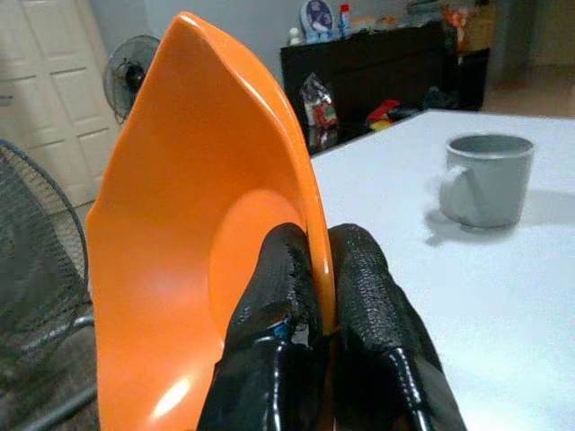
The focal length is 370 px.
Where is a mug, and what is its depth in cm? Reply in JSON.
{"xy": [484, 179], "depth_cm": 35.7}
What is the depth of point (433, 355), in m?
0.061
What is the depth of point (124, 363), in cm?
18.8
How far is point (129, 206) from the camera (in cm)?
18.6
